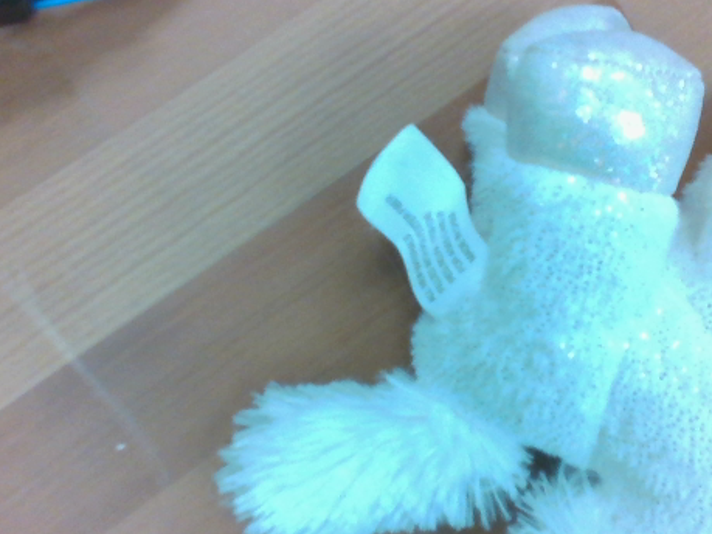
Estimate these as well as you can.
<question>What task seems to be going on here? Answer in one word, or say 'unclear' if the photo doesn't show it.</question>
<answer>Unclear</answer>
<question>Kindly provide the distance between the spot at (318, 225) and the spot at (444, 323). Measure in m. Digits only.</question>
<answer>0.059</answer>
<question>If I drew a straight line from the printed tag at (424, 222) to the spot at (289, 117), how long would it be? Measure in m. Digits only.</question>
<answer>0.067</answer>
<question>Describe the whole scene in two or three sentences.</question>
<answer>A pale, fluffy plush toy with sparkly fabric and shiny, glittery feet lies on a wooden surface with light and dark bands. A white label with lines of print sticks out from its side. The image is blurry and has a bluish tint, and a bit of something black and blue shows in the top left corner.</answer>
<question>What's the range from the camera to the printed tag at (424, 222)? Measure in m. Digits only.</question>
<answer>0.269</answer>
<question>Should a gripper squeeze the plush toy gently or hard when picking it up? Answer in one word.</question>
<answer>Gently</answer>
